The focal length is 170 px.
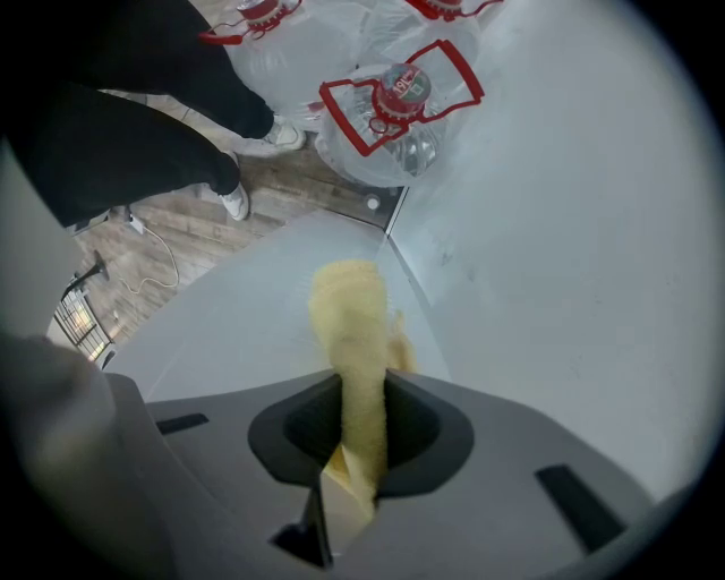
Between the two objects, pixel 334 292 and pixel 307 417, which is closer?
pixel 307 417

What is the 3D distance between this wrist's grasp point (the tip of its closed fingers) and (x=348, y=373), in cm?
0.9

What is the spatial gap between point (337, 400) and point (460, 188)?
33.2 centimetres

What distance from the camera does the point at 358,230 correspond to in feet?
1.696

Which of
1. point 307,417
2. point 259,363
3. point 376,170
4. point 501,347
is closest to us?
point 307,417

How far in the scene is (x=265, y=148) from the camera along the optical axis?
0.504 m

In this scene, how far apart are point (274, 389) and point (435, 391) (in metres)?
0.079

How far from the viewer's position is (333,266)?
115 millimetres

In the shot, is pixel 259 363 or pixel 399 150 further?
pixel 399 150

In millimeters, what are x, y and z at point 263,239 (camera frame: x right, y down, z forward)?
(-165, -78, 246)

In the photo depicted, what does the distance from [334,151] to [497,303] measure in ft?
1.262

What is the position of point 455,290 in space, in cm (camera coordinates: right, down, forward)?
(11.9, 0.3, 20.7)

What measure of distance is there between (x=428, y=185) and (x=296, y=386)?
46.8 cm

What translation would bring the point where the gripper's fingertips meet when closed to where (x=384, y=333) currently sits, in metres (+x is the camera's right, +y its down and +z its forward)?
(0.020, -0.023, 0.003)

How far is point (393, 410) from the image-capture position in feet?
0.281

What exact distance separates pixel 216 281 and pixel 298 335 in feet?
0.345

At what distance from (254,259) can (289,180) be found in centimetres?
57.8

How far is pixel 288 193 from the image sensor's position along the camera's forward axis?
1.994 ft

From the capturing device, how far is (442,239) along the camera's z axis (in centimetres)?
26.8

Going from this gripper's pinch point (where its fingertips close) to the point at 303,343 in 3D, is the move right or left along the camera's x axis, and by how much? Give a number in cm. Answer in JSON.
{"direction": "left", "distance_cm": 4.2}

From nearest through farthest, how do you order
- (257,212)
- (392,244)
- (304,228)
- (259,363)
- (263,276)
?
(259,363) → (263,276) → (304,228) → (392,244) → (257,212)

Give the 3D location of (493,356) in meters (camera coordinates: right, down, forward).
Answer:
(0.115, 0.061, 0.125)

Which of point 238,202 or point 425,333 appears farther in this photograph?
point 238,202

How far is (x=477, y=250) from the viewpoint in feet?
0.604

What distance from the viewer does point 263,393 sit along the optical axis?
0.064 meters

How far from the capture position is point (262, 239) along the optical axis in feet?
0.808

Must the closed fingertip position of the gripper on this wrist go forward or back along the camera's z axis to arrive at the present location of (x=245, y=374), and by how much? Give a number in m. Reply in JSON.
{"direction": "back", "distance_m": 0.019}
